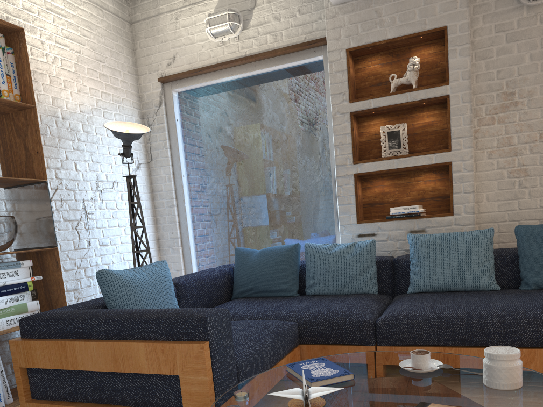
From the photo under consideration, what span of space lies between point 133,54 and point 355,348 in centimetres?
338

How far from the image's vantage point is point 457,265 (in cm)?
289

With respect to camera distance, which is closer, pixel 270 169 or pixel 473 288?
pixel 473 288

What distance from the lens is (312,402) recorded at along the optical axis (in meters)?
1.32

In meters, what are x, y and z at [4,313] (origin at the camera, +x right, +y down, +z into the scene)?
(-1.47, 0.60, 2.52)

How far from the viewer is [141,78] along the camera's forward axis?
14.8 feet

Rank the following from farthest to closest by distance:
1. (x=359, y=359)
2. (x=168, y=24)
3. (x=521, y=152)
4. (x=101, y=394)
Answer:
(x=168, y=24)
(x=521, y=152)
(x=101, y=394)
(x=359, y=359)

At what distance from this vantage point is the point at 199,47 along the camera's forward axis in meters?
4.30

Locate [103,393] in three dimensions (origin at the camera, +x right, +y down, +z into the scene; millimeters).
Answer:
(-718, 801, 1891)

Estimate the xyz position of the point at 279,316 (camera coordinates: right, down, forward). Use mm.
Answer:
(48, 671, 2729)

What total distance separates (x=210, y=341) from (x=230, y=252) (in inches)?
102

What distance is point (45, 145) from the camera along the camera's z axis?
11.2 ft

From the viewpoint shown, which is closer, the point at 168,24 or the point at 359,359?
the point at 359,359

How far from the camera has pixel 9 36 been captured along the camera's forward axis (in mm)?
2937

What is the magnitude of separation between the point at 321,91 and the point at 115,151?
1.78 meters

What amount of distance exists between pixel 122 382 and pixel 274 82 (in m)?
2.94

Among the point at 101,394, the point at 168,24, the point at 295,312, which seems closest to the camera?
the point at 101,394

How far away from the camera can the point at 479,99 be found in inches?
136

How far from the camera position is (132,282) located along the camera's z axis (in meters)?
2.35

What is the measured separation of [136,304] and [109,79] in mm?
2477

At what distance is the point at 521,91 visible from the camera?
3.36m

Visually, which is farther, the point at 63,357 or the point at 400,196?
the point at 400,196

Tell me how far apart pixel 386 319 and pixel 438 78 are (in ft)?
6.32
